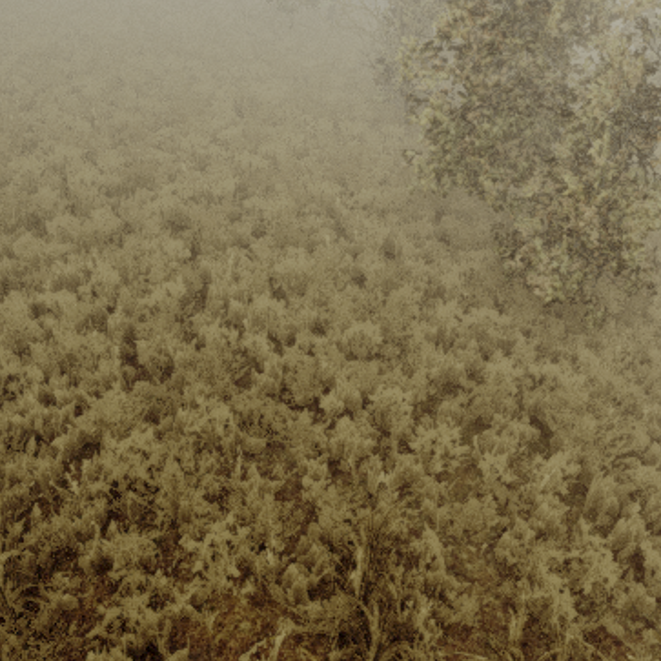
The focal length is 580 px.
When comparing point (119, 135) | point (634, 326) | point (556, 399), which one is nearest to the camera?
point (556, 399)

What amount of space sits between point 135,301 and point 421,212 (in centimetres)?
521

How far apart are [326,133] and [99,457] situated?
397 inches

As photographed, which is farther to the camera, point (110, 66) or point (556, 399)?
point (110, 66)

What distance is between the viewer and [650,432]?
698cm

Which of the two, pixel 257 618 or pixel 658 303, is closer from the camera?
pixel 257 618

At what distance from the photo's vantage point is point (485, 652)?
510 cm

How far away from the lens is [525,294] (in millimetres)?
7878

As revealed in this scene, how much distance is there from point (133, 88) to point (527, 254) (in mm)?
11220

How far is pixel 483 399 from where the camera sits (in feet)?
21.6

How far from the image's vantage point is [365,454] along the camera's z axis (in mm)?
6459

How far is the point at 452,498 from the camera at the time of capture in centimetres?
618

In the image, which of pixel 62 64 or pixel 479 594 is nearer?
pixel 479 594

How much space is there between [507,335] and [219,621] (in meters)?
4.81

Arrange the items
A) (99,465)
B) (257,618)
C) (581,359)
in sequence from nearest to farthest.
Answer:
(257,618)
(99,465)
(581,359)

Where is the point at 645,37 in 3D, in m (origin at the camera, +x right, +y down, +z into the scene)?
(3.95, -3.67, 6.70)

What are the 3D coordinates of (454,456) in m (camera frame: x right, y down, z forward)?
(1.37, 1.33, 6.59)

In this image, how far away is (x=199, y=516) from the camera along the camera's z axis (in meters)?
5.59

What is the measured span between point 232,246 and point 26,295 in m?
3.10

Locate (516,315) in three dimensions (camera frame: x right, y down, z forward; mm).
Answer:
(2592, -237, 8041)

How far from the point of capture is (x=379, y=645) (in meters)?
4.55

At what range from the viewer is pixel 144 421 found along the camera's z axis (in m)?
6.21

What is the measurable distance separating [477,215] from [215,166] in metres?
5.04
